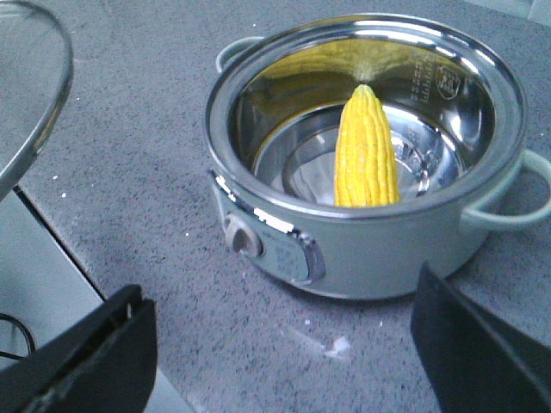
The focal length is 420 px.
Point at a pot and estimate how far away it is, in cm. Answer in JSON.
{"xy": [452, 99], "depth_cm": 36.9}
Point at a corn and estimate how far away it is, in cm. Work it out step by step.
Pixel: (366, 174)
Edges: (337, 145), (392, 145)
Apparent size = 392 − 337 = 55 px
Actual size ≈ 4.6 cm
Distance from the camera = focal length × actual size / apparent size = 420 × 4.6 / 55 = 35.1 cm
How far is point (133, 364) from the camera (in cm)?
10.1
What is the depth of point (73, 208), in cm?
47.6
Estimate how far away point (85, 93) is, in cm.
61.5
